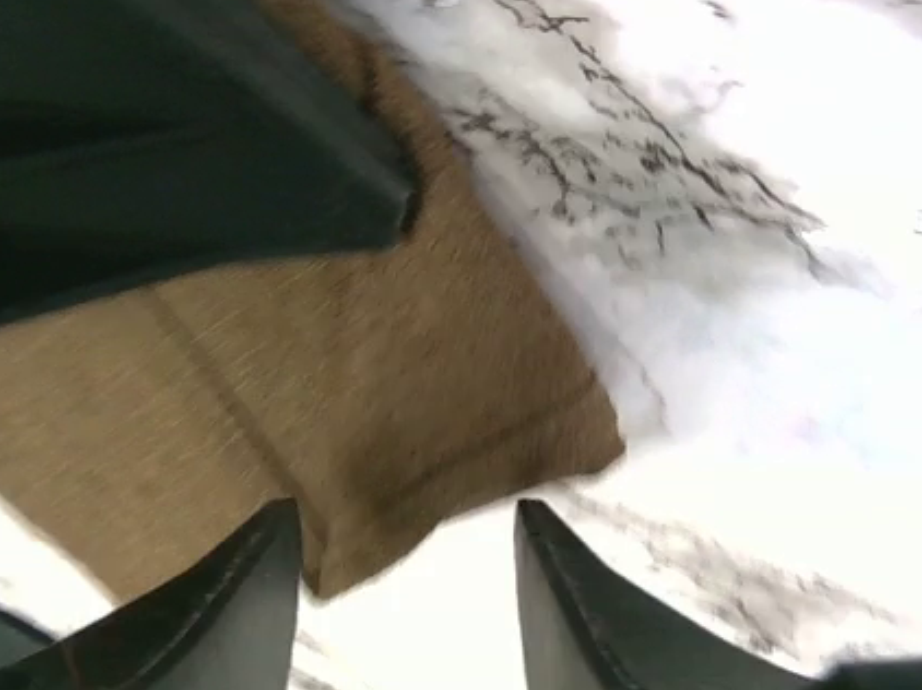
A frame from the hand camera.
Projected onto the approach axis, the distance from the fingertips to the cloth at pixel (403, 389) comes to 21 mm.
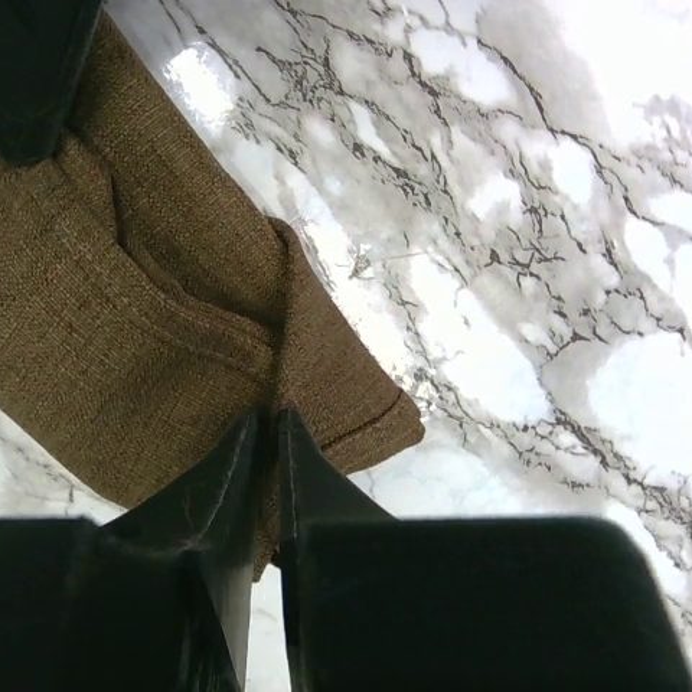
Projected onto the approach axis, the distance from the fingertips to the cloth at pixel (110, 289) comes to 16 mm.
